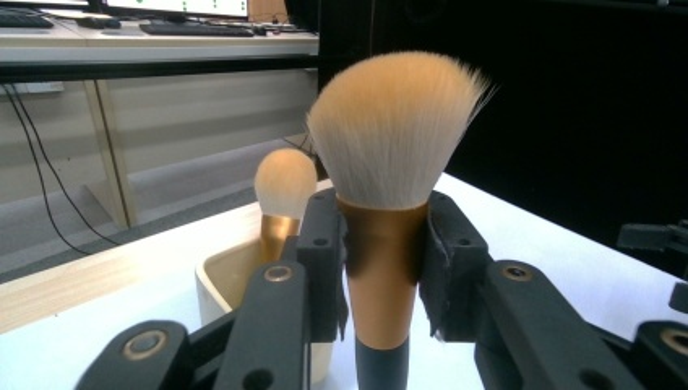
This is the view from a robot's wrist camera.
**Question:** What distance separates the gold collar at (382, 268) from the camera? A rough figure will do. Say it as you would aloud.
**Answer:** Ninety millimetres.

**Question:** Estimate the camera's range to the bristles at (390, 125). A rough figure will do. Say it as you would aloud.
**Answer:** Seventy-four millimetres.

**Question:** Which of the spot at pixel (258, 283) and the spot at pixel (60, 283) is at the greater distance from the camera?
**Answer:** The spot at pixel (60, 283).

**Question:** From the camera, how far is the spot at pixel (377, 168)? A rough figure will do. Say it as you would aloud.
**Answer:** Seventy-eight millimetres.

